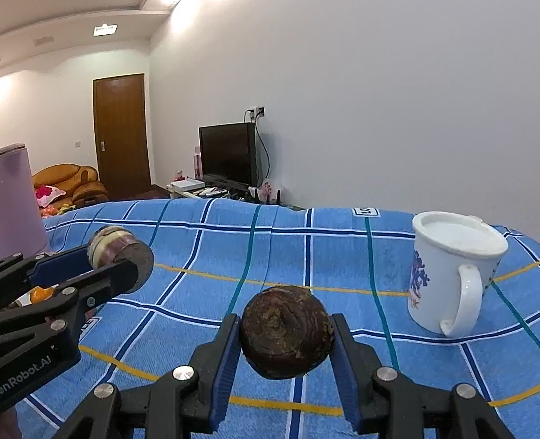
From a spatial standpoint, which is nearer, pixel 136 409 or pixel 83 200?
pixel 136 409

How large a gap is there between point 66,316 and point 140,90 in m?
4.707

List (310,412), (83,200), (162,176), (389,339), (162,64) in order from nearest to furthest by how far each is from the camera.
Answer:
(310,412) → (389,339) → (83,200) → (162,64) → (162,176)

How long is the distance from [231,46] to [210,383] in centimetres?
238.2

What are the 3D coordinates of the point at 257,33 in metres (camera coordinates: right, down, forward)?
(-0.103, -1.361, 1.651)

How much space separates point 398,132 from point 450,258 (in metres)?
1.107

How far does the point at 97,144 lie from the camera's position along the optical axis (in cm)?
352.4

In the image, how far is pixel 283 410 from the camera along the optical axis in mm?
150

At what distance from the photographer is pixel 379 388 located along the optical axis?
6.3 cm

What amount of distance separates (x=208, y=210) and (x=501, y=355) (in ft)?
1.327

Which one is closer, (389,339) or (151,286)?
(389,339)

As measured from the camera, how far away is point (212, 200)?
413mm

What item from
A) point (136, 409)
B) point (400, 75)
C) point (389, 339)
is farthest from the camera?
point (400, 75)

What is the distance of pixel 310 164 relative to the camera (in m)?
1.574

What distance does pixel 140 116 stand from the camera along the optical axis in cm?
387.0

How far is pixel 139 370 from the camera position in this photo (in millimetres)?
180

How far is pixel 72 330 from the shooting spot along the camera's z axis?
0.274 ft

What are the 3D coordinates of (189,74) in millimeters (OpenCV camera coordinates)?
(-863, -1574, 2560)

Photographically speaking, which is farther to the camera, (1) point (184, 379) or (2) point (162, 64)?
(2) point (162, 64)

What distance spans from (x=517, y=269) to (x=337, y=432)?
28.7 cm

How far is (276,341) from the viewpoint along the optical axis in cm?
9.8

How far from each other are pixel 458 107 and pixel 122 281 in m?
1.212

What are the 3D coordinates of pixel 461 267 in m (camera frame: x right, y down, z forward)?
(0.151, 0.034, 0.176)
